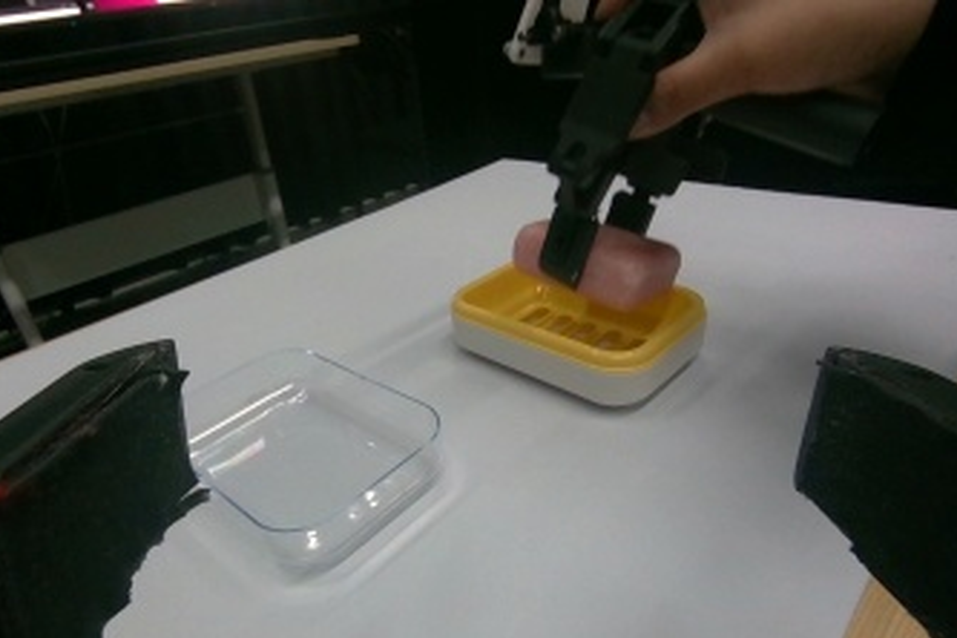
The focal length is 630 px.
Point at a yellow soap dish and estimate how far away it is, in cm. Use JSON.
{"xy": [593, 366], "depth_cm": 31.0}
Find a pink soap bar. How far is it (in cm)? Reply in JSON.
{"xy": [630, 268], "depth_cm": 30.6}
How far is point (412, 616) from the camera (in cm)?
23.1
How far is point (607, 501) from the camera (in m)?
0.270
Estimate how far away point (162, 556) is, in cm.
27.0
